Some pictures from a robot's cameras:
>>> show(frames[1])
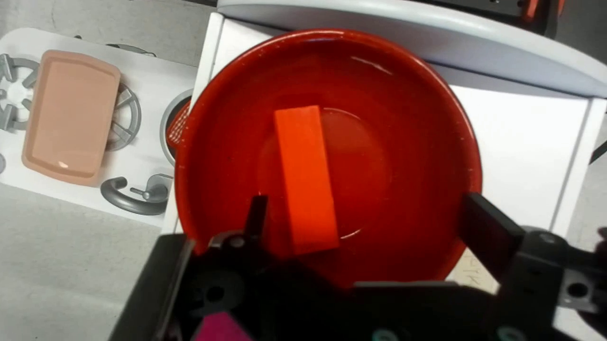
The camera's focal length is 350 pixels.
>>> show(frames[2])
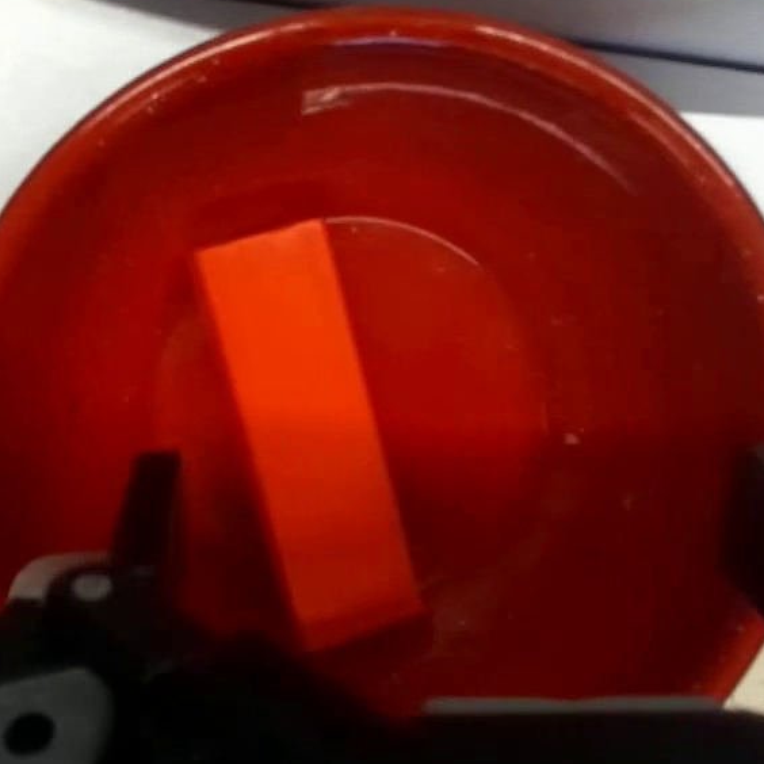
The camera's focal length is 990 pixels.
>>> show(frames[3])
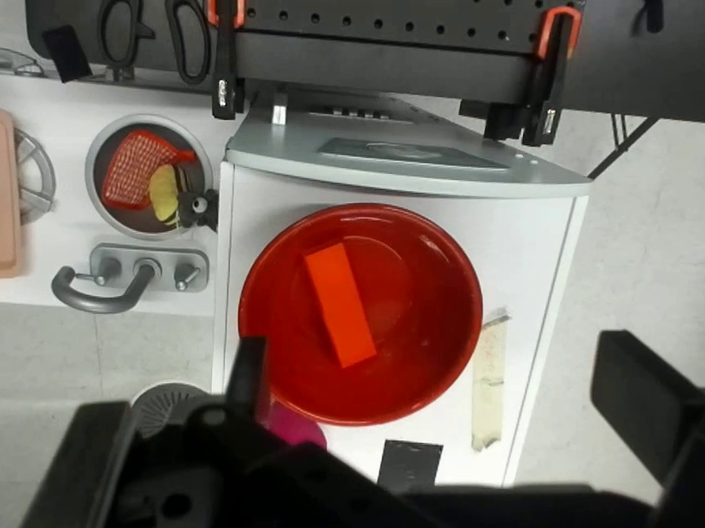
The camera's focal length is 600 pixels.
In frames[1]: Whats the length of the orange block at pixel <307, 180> about 0.090 m
